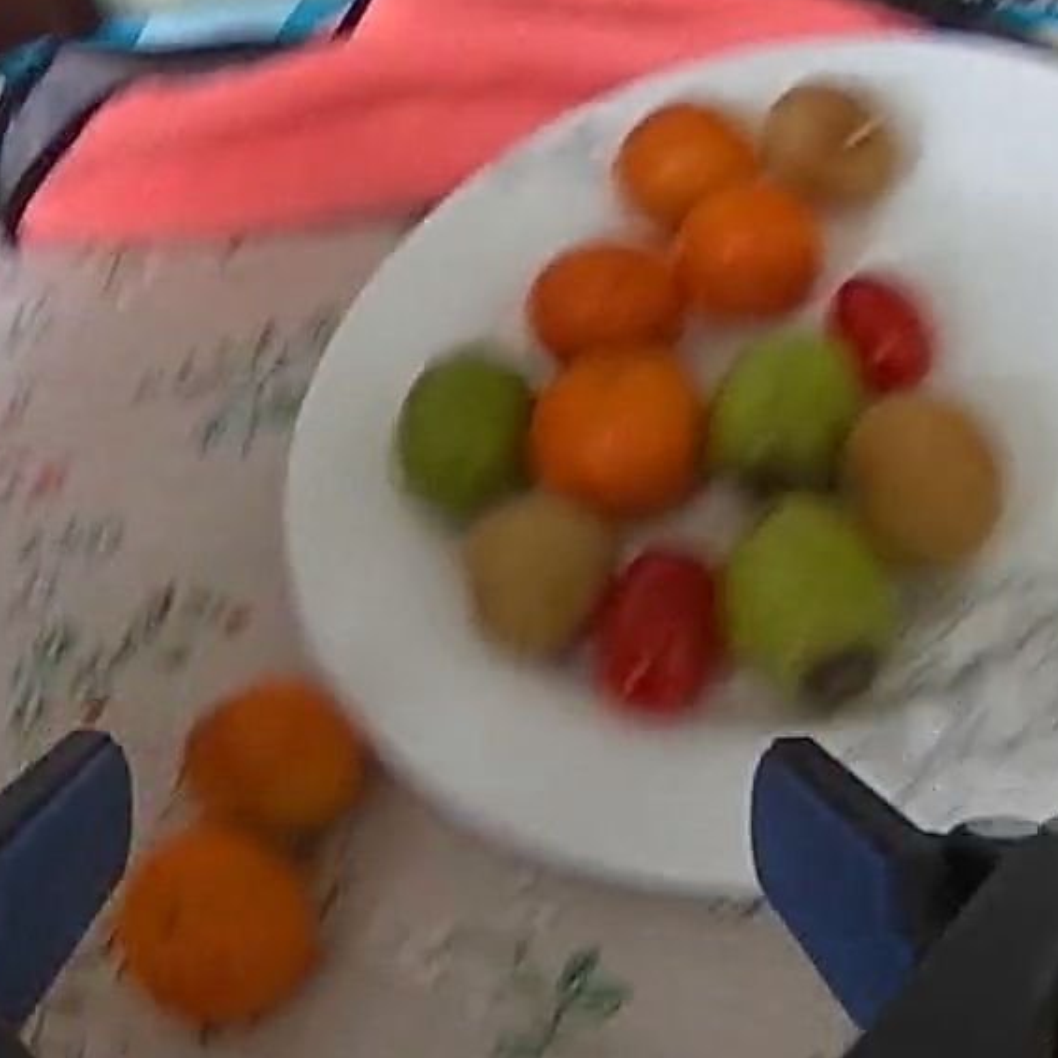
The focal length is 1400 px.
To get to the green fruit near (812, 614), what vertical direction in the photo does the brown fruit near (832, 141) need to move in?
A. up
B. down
B
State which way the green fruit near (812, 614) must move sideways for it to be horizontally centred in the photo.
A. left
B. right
A
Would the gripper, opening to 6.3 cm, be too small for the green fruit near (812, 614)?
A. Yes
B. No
B
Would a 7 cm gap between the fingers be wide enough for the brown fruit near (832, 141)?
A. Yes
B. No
A
